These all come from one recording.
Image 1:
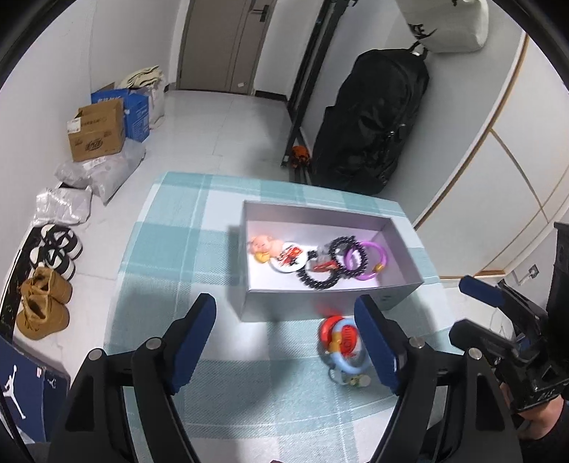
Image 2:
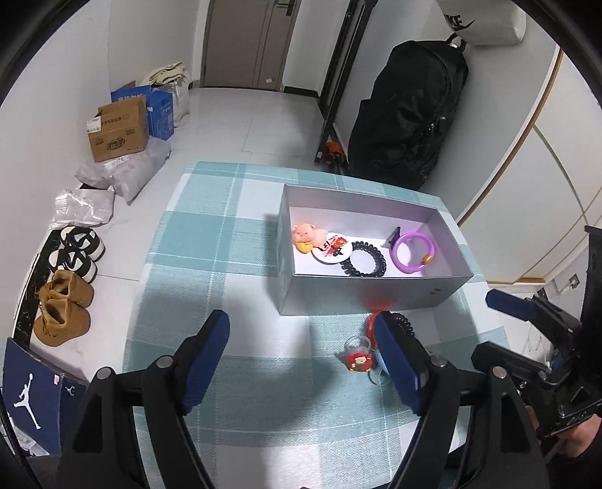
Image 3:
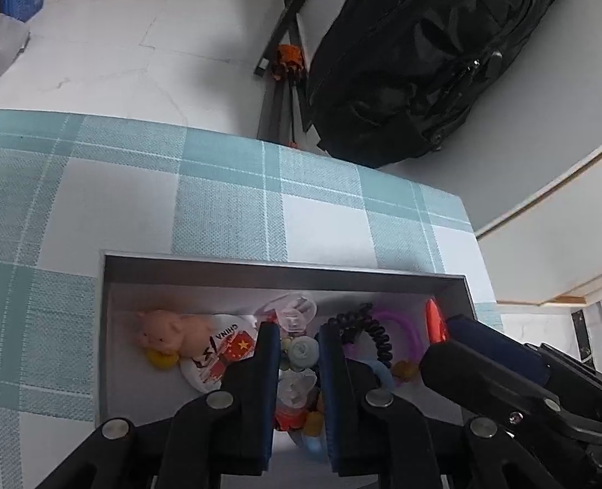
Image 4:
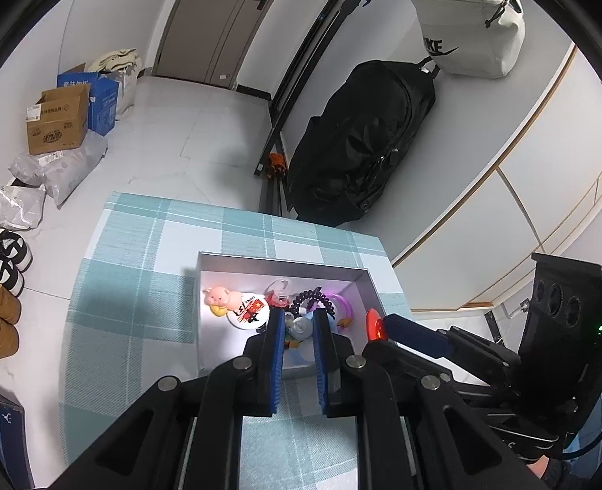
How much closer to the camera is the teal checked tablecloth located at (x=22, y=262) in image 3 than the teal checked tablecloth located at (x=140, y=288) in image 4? 6.6 cm
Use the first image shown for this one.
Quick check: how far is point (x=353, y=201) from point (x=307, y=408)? 32.0 cm
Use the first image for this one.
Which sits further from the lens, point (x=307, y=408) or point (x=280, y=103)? Point (x=280, y=103)
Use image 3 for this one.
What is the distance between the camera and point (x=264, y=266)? 12.7 cm
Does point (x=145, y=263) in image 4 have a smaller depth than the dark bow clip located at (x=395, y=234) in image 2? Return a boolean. True
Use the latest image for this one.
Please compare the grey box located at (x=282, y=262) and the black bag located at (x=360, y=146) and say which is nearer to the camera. The grey box
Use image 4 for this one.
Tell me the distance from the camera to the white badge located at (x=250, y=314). 22.6 cm
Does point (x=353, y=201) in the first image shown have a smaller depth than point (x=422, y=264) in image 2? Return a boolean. False
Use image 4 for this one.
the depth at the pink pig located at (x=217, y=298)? 21.1 cm
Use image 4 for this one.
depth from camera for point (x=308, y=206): 58.0 cm
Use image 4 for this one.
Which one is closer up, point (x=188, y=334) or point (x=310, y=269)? Point (x=188, y=334)
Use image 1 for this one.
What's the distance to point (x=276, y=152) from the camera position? 128.6 cm
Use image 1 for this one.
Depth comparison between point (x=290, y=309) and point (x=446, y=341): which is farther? Point (x=446, y=341)
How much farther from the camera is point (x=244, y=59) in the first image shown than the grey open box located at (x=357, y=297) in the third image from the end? 156.0 cm
